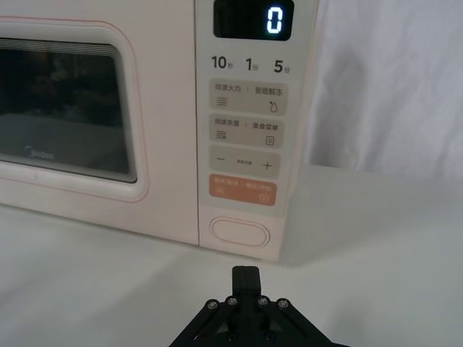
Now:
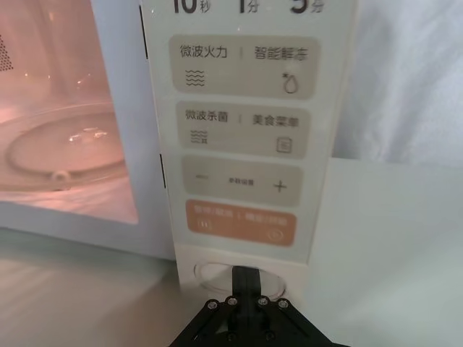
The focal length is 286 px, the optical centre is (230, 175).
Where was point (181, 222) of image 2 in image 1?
[205, 189]
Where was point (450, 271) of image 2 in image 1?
[390, 243]
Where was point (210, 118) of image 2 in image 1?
[229, 124]
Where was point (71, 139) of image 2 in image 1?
hidden
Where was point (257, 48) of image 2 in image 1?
[256, 88]
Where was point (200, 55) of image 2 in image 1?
[225, 89]
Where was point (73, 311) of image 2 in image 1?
[122, 255]
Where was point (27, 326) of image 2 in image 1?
[92, 262]
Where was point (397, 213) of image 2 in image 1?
[360, 206]
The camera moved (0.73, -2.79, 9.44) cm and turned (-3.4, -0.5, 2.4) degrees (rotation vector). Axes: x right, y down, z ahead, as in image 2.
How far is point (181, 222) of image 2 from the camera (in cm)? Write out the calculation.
In image 1: (205, 189)
Lens distortion: small
With the camera's turn undone = (205, 189) rotated by (3.4, 0.5, -2.4) degrees = (208, 173)
Disparity in y = 173 - 222 = -49 px
Pixels from centre = 173 - 175 = -2 px
Depth = (focal length * move down - pixels from centre * move ahead) / disparity = (286 * (-2.79) - (-2) * 9.44) / (-49) = (-797.94 - (-18.88)) / (-49) = -779.06 / (-49) = 15.9 cm
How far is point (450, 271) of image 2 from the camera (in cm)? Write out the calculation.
In image 1: (390, 243)
Lens distortion: small
With the camera's turn undone = (390, 243) rotated by (3.4, 0.5, -2.4) degrees = (394, 219)
Disparity in x = 394 - 450 = -56 px
Pixels from centre = 394 - 230 = 164 px
Depth = (focal length * move right - pixels from centre * move ahead) / disparity = (286 * 0.73 - 164 * 9.44) / (-56) = (208.78 - 1548.16) / (-56) = -1339.38 / (-56) = 23.9 cm
